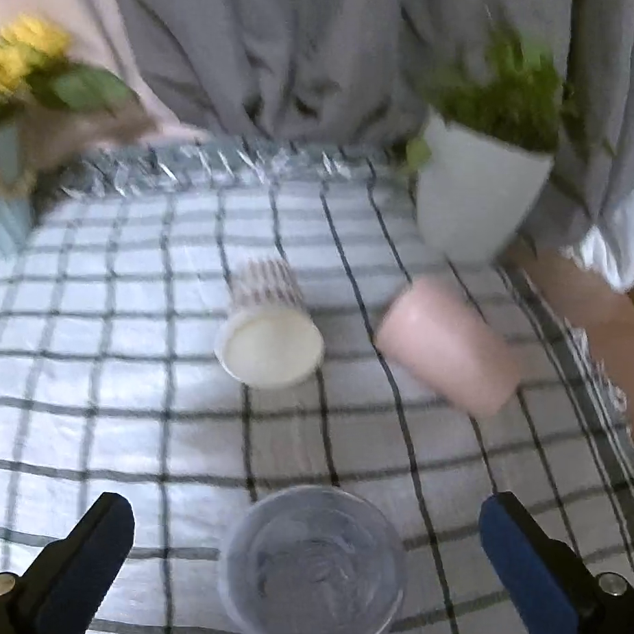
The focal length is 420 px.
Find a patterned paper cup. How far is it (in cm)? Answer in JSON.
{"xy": [271, 345], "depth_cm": 28.7}
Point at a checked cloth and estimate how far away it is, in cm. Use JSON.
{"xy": [62, 373], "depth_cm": 30.2}
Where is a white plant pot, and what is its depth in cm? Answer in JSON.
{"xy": [480, 184], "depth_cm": 34.7}
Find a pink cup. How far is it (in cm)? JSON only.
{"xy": [431, 333], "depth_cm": 28.6}
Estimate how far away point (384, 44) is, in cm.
34.9
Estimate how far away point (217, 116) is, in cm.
44.9
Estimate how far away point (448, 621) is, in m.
0.219
